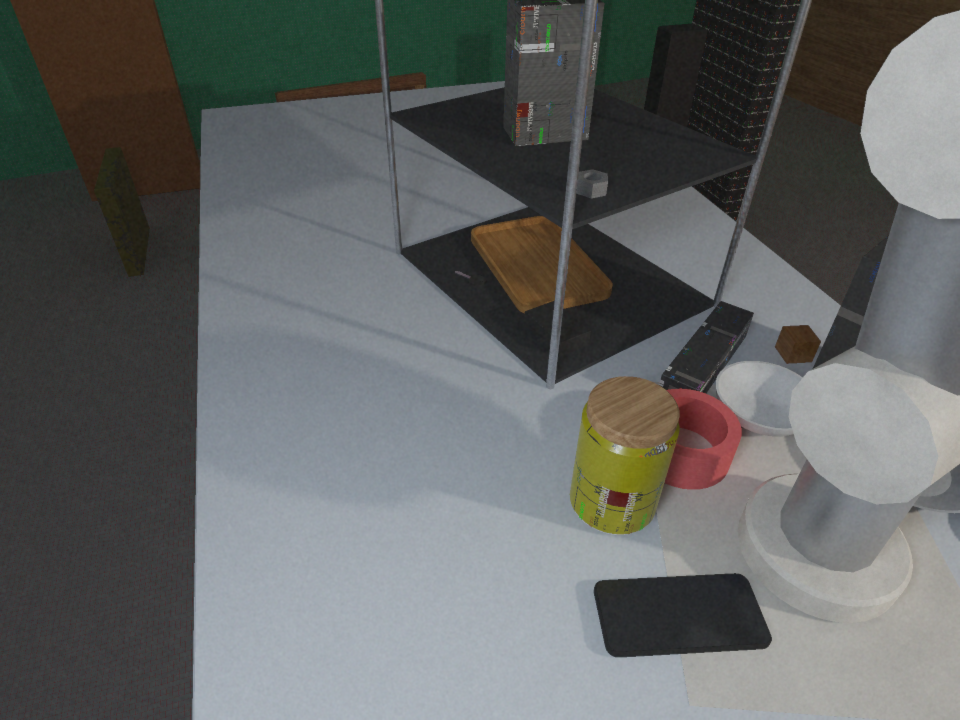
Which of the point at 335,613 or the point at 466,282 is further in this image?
the point at 466,282

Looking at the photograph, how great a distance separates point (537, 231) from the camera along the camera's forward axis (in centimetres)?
107.7

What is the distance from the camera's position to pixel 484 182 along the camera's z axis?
4.050 feet

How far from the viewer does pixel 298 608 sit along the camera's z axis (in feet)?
1.906

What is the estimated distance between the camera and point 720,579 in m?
0.597

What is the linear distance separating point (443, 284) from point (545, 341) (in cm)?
19.6

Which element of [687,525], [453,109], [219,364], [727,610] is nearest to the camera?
[727,610]

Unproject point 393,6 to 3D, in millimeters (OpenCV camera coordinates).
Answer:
(-466, -1904, 3532)

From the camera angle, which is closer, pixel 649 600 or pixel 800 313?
pixel 649 600

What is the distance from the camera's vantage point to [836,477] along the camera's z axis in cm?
50.3

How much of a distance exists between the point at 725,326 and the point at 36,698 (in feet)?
5.071

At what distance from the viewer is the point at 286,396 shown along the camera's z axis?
0.787 metres

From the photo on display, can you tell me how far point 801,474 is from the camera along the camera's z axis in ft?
1.900

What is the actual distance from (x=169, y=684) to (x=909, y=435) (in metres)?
1.491

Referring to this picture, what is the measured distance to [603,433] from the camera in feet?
1.859

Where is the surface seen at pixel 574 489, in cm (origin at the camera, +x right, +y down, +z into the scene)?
(9.3, 12.7, 64.4)

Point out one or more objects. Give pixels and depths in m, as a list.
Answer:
- bowl (758, 395): 0.790 m
- box (570, 328): 0.846 m

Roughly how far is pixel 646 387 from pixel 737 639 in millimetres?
226
